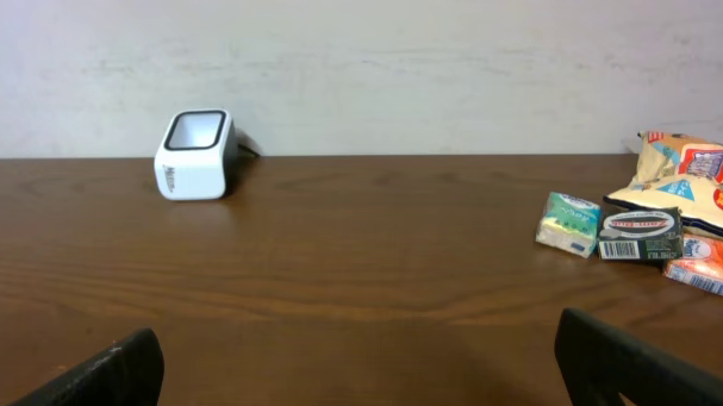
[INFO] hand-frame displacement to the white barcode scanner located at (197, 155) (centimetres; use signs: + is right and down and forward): (-19, +6, +39)
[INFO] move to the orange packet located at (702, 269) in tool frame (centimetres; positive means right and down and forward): (+31, +11, +21)
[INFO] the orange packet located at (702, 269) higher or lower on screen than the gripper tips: higher
